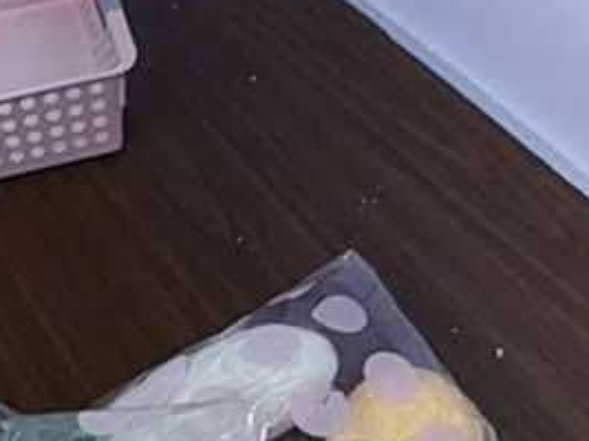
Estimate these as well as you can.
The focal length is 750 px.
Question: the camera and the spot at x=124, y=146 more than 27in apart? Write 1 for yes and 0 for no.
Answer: 0

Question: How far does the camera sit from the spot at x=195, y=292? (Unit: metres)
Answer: 0.457m

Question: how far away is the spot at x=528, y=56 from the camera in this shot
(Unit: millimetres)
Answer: 571mm

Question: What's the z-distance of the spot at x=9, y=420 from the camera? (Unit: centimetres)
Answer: 32.9cm

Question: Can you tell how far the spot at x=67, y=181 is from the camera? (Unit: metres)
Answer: 0.496m

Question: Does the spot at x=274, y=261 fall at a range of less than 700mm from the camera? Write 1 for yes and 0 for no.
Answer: 1

